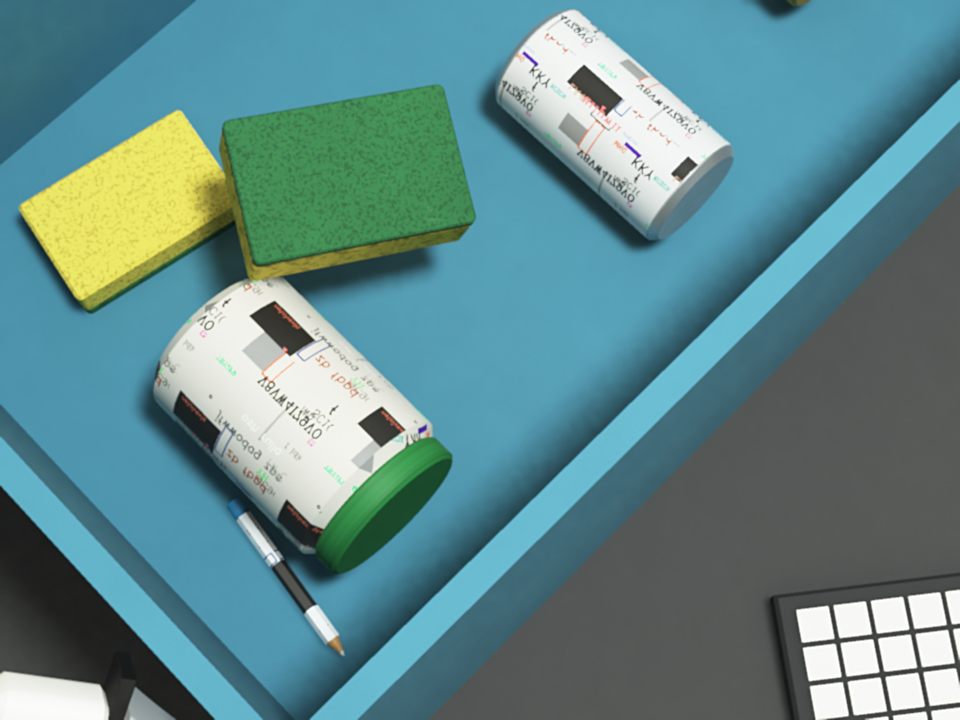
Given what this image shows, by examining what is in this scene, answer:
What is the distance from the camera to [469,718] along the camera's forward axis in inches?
30.84

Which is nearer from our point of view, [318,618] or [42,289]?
[318,618]

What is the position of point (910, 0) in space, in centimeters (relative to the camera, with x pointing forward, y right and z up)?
(89.8, 24.9, 20.8)

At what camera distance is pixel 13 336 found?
0.843 meters

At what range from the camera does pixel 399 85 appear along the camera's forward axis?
0.885 metres

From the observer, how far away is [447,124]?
0.763 metres

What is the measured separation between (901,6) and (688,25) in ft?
0.406

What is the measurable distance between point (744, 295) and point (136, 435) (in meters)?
0.362

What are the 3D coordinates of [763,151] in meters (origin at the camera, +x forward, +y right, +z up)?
(0.871, 0.159, 0.117)

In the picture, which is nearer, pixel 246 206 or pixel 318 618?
pixel 246 206

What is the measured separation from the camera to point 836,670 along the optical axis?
77.2cm

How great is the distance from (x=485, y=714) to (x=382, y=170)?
277mm

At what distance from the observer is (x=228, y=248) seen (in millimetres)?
857

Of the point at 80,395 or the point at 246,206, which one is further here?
the point at 80,395

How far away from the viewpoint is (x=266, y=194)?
73.8 centimetres

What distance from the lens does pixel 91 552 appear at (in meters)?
0.588

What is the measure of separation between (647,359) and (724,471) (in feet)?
0.238
